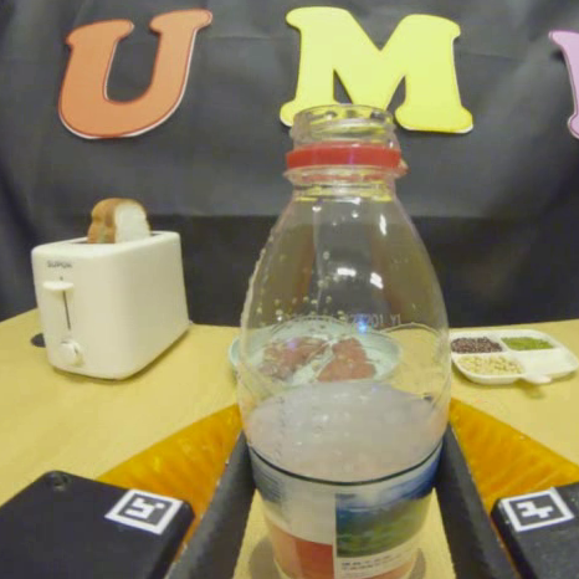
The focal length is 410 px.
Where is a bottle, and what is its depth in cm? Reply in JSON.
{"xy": [346, 374], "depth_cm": 8.7}
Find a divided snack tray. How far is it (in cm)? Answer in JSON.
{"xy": [527, 355], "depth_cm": 44.1}
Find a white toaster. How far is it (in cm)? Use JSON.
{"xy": [108, 285], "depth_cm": 35.6}
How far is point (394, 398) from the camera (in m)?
0.088
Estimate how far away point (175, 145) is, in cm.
62.7
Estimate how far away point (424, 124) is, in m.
0.667
